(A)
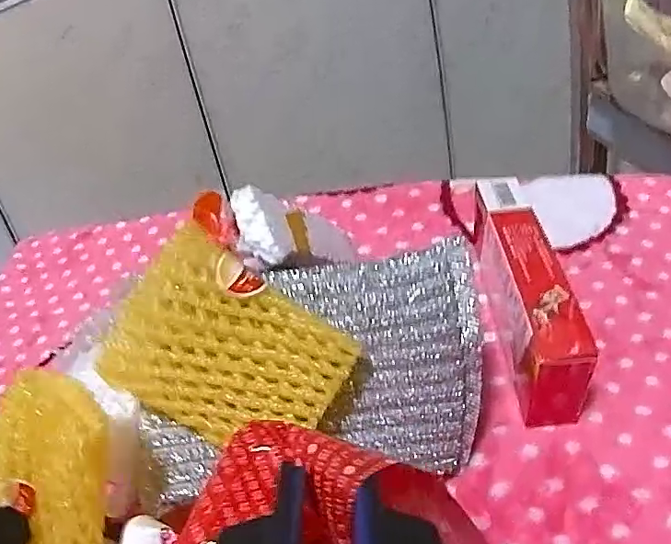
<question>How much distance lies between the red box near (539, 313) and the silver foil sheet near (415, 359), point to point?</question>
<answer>It comes to 5.9 cm.</answer>
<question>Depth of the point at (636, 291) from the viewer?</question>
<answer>Estimated at 26.7 cm.</answer>
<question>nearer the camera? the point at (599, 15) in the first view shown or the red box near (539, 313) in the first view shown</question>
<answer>The red box near (539, 313) in the first view shown is closest.</answer>
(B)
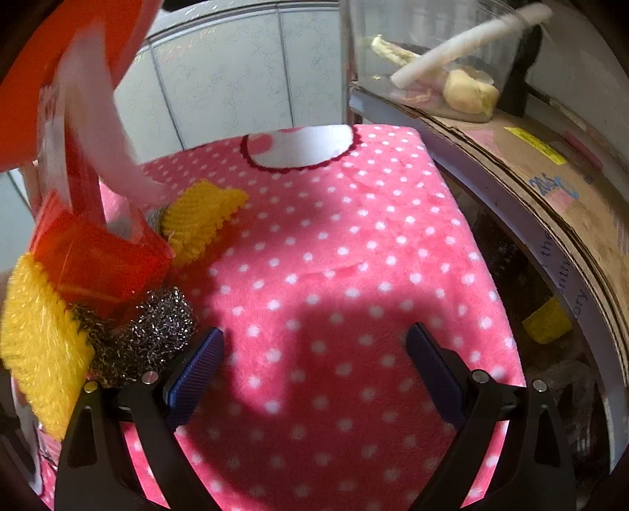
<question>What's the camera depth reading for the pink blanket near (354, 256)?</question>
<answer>Somewhere near 14.3 cm.</answer>
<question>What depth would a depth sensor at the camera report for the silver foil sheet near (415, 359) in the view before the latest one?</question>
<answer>It's roughly 19.3 cm from the lens.</answer>
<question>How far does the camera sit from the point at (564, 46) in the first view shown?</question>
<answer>Depth: 91.2 cm.</answer>
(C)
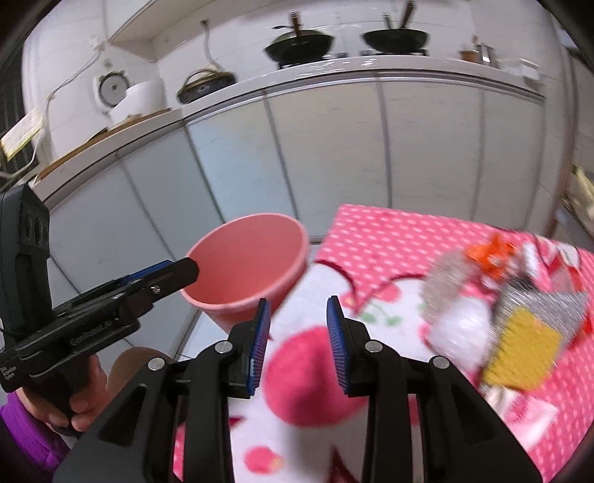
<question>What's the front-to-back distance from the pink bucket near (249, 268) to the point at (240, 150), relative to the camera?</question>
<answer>Around 35.4 cm deeper.</answer>
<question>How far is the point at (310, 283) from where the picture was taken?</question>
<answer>It's about 27.4 cm away.</answer>
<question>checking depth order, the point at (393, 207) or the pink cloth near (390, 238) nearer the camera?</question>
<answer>The pink cloth near (390, 238) is closer.</answer>
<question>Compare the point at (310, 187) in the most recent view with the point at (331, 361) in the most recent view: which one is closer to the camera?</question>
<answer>The point at (331, 361) in the most recent view, it seems.</answer>
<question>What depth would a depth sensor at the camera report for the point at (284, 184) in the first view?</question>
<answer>Depth: 96.6 cm.</answer>
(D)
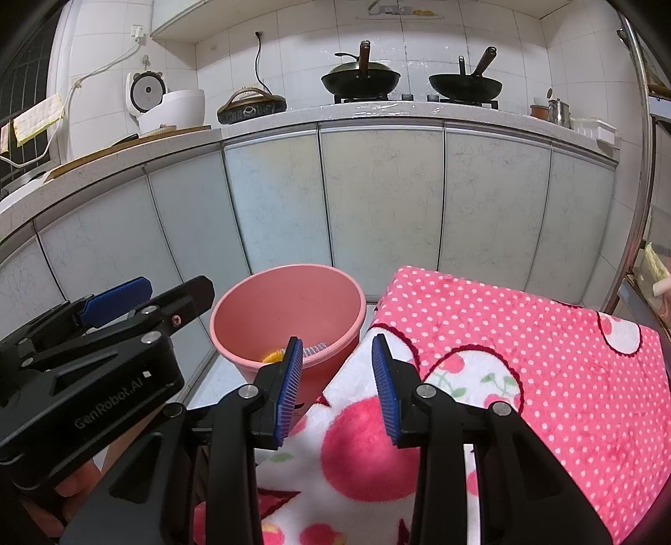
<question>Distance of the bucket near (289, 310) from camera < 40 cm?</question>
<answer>No</answer>
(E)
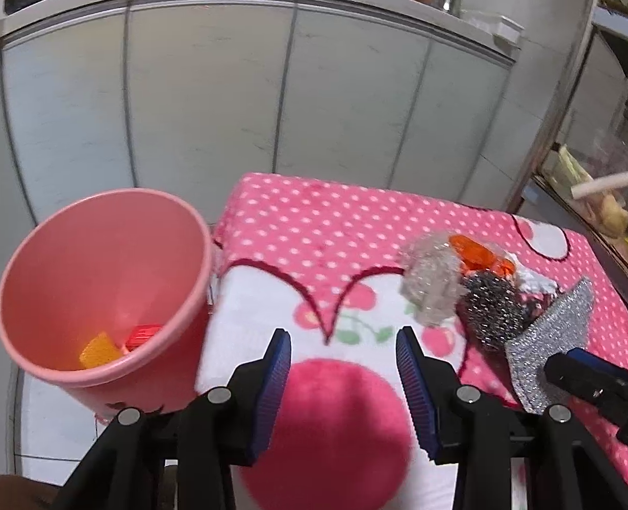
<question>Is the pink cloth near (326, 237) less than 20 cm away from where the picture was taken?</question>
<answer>No</answer>
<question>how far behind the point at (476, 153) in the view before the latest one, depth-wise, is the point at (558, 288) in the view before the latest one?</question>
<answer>I'd say 14.6 cm.</answer>
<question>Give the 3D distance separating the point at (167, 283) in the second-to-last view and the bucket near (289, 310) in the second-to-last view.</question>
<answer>Best guess: 44.0 cm.</answer>
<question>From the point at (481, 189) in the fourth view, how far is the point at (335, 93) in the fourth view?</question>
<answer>66.6 cm or so.</answer>
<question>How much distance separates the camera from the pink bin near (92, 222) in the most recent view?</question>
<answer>29.2 cm, roughly.</answer>
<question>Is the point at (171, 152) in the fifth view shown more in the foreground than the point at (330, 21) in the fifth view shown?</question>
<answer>No</answer>
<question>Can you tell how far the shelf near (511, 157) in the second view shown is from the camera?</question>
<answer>Around 15.2 cm.</answer>
